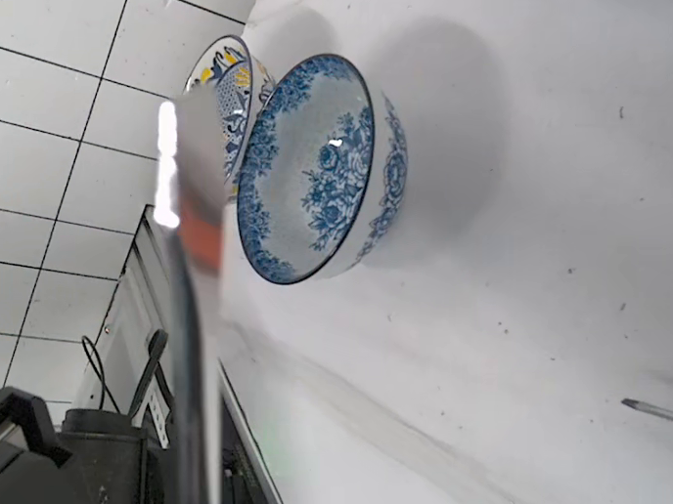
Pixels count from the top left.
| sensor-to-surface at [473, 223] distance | 345 millimeters |
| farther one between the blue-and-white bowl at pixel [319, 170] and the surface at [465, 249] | the blue-and-white bowl at pixel [319, 170] |
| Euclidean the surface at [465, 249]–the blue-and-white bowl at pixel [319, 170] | 108 millimeters |
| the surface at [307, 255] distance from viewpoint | 399 millimeters |
